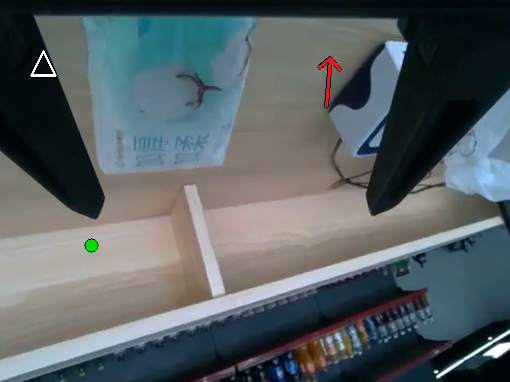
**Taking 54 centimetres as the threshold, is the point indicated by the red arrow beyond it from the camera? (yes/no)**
no

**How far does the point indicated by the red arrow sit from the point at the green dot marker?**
35 centimetres

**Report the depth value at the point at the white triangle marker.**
9 centimetres

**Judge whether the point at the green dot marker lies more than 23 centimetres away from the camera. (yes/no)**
yes

